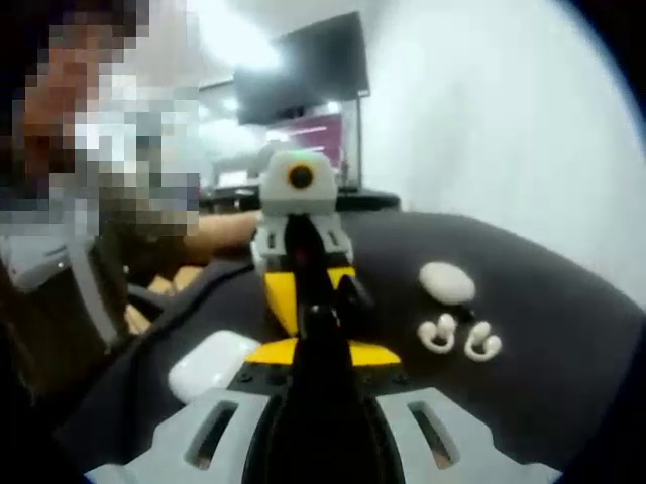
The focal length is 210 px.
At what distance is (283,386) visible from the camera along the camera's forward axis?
63 millimetres

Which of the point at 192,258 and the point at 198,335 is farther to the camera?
the point at 192,258

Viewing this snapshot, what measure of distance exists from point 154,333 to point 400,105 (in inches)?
56.20

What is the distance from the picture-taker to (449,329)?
121 mm

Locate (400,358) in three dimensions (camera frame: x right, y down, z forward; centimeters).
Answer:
(5.0, 7.6, 11.9)

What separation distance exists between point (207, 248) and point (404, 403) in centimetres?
34.0

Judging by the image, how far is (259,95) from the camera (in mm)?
718

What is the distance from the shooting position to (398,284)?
217mm

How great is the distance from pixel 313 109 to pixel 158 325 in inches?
32.84

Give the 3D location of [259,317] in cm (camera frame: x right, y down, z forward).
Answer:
(-5.4, 6.2, 16.6)

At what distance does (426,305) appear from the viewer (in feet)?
0.58

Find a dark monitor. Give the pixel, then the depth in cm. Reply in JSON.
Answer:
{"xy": [304, 66], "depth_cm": 56.6}

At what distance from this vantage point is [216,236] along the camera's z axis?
0.31 meters

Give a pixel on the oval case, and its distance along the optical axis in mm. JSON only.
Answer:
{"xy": [446, 283], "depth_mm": 166}

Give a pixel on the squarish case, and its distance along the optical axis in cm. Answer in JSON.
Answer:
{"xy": [207, 364], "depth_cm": 9.1}

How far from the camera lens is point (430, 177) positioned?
90.6 cm

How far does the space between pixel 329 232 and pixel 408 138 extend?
112.8 centimetres

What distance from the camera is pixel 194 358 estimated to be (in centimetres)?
9.3

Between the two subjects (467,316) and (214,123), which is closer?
(467,316)

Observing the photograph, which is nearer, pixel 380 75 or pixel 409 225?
pixel 409 225
